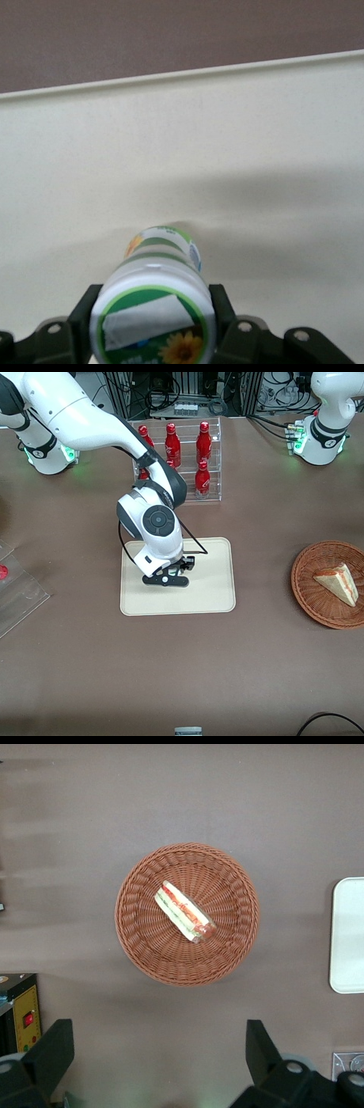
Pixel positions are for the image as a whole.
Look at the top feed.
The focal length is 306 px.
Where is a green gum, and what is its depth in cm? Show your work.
Location: (153, 313)
Edge pixels: (95, 302), (212, 302)
Apparent span = 212 - 95 = 117 px
Real span ≈ 4.8 cm
Distance from the camera = focal length × real span / apparent span = 306 × 4.8 / 117 = 12.6 cm
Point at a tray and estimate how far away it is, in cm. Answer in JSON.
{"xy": [299, 158], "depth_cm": 22.9}
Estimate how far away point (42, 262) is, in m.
0.247
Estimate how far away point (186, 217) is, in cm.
23.9
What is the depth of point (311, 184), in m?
0.232
